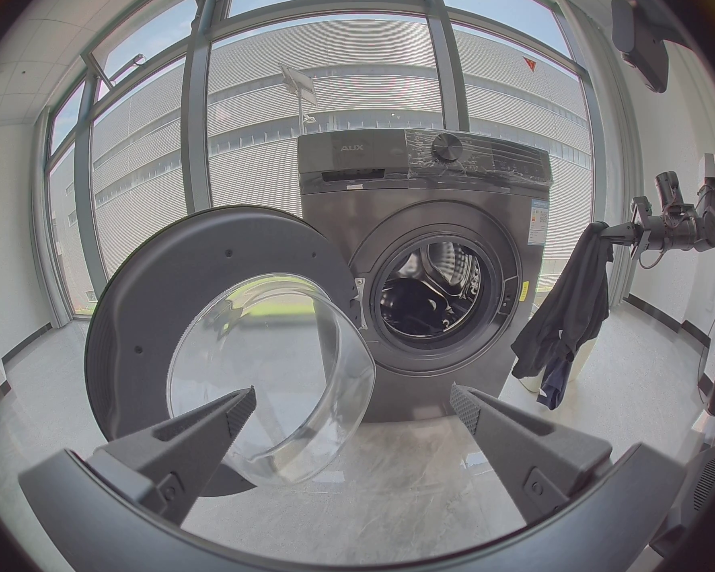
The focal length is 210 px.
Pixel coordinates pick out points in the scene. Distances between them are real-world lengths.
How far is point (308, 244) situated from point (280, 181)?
101.1cm

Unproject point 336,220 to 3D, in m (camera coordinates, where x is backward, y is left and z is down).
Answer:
(-0.409, 0.041, -0.132)

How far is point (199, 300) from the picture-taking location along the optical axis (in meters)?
0.173

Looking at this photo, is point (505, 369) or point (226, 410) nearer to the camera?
point (226, 410)

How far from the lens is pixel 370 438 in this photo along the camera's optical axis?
593 mm

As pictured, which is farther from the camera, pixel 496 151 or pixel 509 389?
pixel 509 389

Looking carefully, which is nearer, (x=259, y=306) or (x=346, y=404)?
(x=259, y=306)

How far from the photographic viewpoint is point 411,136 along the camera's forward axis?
34.6 cm

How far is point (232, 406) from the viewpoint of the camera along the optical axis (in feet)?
0.237

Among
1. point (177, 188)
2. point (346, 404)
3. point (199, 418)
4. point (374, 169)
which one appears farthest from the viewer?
point (177, 188)

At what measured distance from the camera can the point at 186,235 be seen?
6.15 inches

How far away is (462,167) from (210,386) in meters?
0.527

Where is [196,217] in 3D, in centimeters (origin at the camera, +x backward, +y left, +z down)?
(-16.9, 16.1, -6.9)

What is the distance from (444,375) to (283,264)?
53.7cm

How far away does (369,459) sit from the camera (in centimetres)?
52.3

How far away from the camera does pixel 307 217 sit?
0.406m

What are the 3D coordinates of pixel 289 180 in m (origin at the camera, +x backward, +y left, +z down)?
(-1.065, 0.381, -0.595)

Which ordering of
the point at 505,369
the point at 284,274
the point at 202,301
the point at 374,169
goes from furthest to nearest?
the point at 505,369, the point at 374,169, the point at 284,274, the point at 202,301

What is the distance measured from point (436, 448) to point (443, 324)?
40.4 cm

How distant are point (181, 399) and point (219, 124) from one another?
1.475 metres

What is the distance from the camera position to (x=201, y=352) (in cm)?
17.1

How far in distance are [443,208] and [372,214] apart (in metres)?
0.149

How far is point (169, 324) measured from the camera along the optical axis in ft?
0.490
